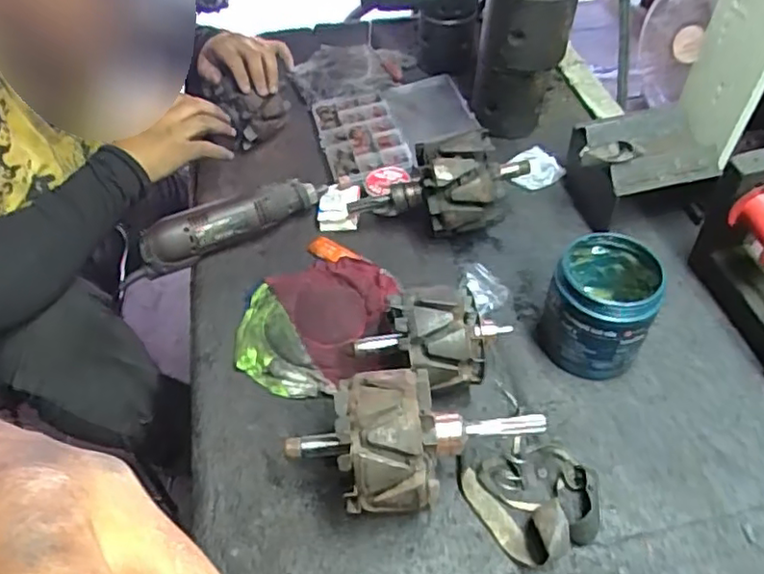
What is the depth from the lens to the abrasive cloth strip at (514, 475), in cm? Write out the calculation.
Edge pixels: (460, 493), (599, 493)
Actual size across the line of sight ≈ 10.8 cm
Size in the image = 599 - 460 = 139 px
Focal length ≈ 640 px
Distance from the camera = focal length * actual size / size in the image = 640 * 10.8 / 139 = 49.7 cm
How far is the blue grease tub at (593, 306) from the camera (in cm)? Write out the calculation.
Edge pixels: (627, 236), (574, 375)
Actual size across the line of sight ≈ 13.3 cm
Size in the image = sqrt((627 - 574)^2 + (375 - 236)^2) = 149 px
Distance from the camera = focal length * actual size / size in the image = 640 * 13.3 / 149 = 57.1 cm
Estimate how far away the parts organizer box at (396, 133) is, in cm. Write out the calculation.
Edge pixels: (320, 146), (473, 113)
Actual size across the line of sight ≈ 20.3 cm
Size in the image = sqrt((473 - 320)^2 + (146 - 113)^2) = 157 px
Distance from the camera = focal length * actual size / size in the image = 640 * 20.3 / 157 = 82.8 cm
